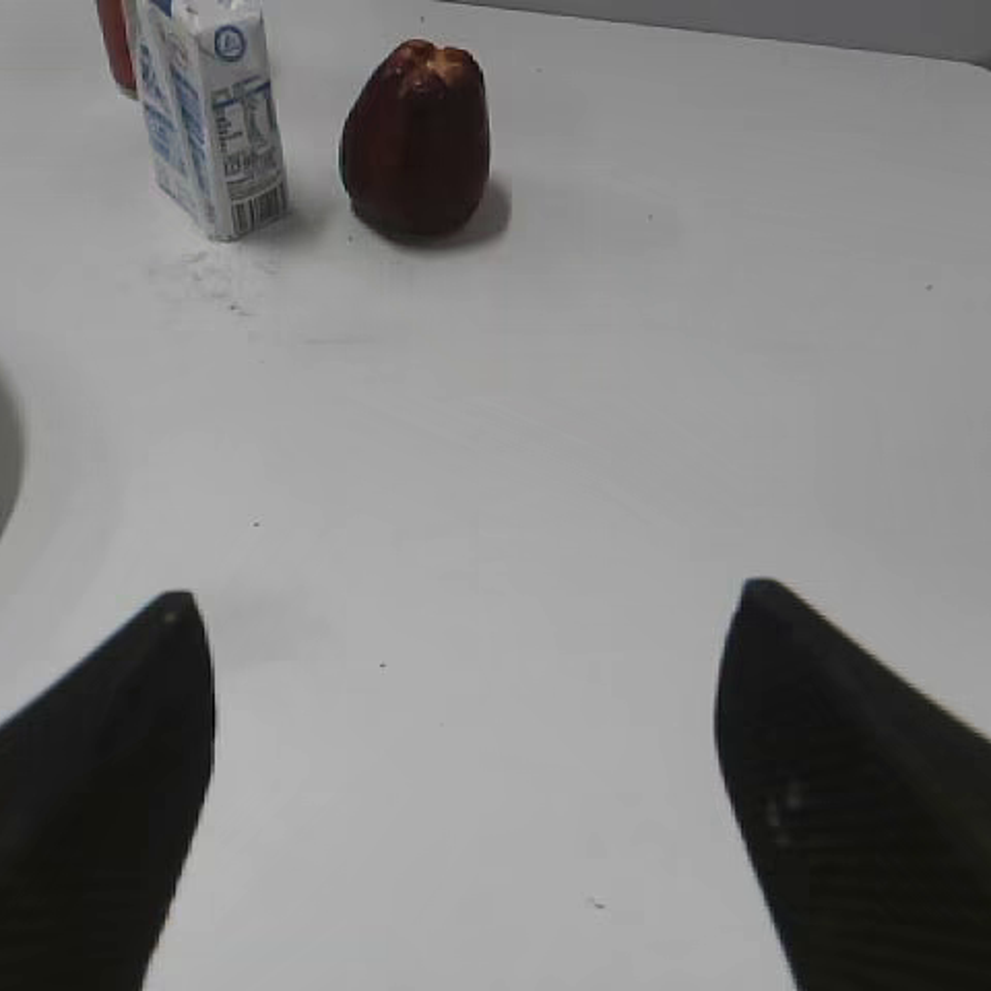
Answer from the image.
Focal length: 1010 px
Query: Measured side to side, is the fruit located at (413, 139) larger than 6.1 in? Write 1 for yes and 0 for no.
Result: 0
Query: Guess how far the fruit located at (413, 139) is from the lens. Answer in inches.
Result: 18 in
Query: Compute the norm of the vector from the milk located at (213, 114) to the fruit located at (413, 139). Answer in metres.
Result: 0.09 m
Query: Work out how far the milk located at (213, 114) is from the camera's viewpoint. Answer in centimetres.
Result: 45 cm
